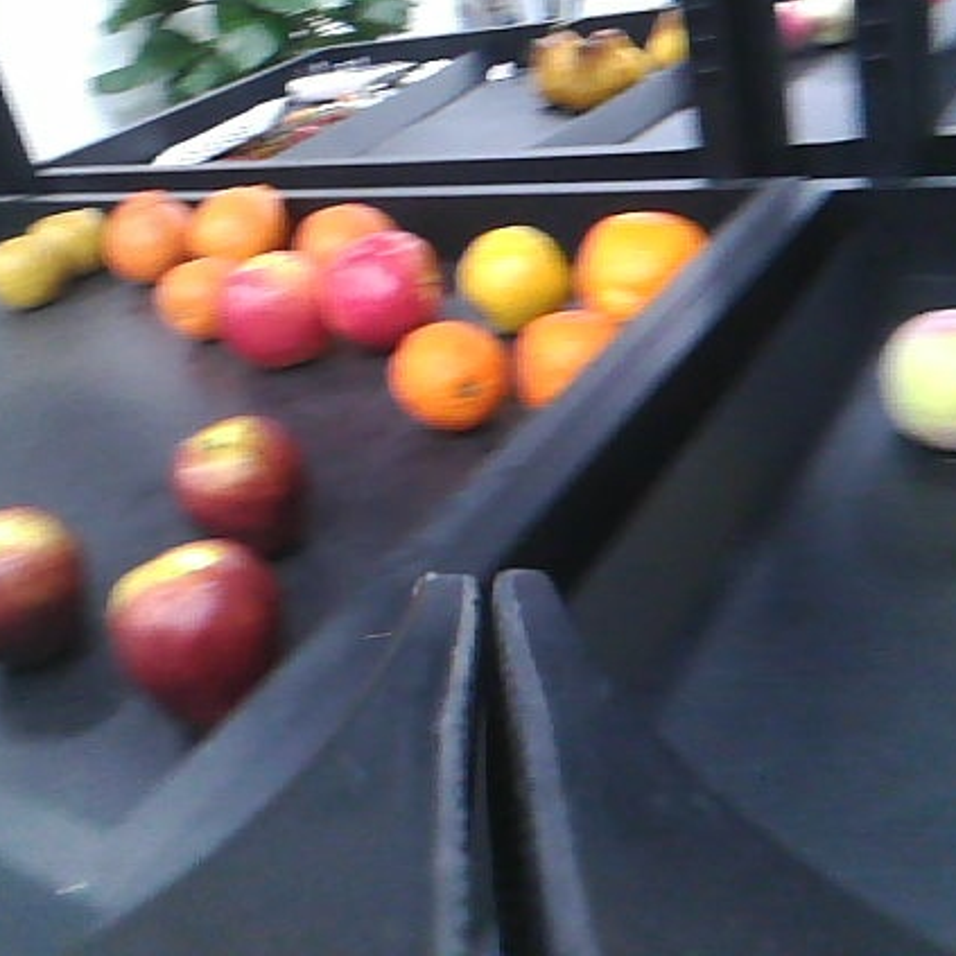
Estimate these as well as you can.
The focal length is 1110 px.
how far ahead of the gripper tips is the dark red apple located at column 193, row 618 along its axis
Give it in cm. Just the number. 32.7
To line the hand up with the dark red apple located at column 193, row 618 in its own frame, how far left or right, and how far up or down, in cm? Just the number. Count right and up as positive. [-12.3, -20.7]
